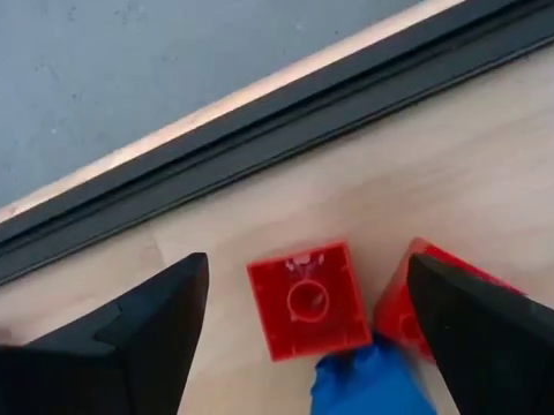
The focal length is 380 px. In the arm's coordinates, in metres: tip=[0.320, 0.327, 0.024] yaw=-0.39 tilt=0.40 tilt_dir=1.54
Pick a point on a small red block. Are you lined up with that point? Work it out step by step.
Small red block: pixel (305, 302)
Spot straight below the gripper: (308, 273)
Offset right in the image ≈ -0.002 m
Offset up in the image ≈ -0.009 m
Image right, in the arm's axes = (cos(yaw), sin(yaw)) = (cos(-0.39), sin(-0.39)) = (0.925, -0.380)
Image up, in the arm's axes = (-sin(yaw), cos(yaw)) = (0.380, 0.925)
Move = offset right × image right + offset up × image up = -0.002 × (0.925, -0.380) + (-0.009) × (0.380, 0.925) = (-0.005, -0.008) m
Target = tip + move = (0.320, 0.327) + (-0.005, -0.008) = (0.315, 0.319) m
Length of the move = √((-0.005)² + (-0.008)²) = 0.009 m
Lined up (within 0.02 m)? 0.009 < 0.02, so yes
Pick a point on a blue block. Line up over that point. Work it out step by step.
Blue block: pixel (362, 380)
Spot straight below the gripper: (308, 273)
Offset right in the image ≈ 0.015 m
Offset up in the image ≈ -0.029 m
Image right, in the arm's axes = (cos(yaw), sin(yaw)) = (cos(-0.39), sin(-0.39)) = (0.925, -0.380)
Image up, in the arm's axes = (-sin(yaw), cos(yaw)) = (0.380, 0.925)
Move = offset right × image right + offset up × image up = 0.015 × (0.925, -0.380) + (-0.029) × (0.380, 0.925) = (0.003, -0.033) m
Target = tip + move = (0.320, 0.327) + (0.003, -0.033) = (0.323, 0.294) m
Length of the move = √(0.003² + (-0.033)²) = 0.033 m
Lined up to begin with (within 0.02 m)? 0.033 ≥ 0.02, so no
